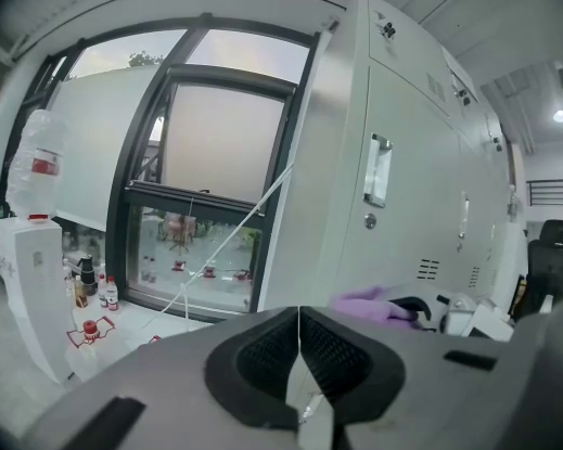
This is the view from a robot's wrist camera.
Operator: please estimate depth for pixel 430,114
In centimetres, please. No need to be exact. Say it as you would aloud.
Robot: twenty-two centimetres
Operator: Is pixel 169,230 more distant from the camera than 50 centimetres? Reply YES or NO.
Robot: YES
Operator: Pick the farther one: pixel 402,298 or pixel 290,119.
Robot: pixel 290,119
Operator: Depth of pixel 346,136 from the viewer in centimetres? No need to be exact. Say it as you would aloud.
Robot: twenty centimetres
